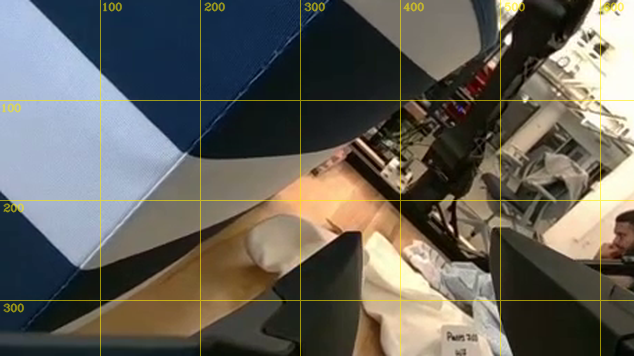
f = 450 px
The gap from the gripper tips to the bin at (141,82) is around 4 inches.
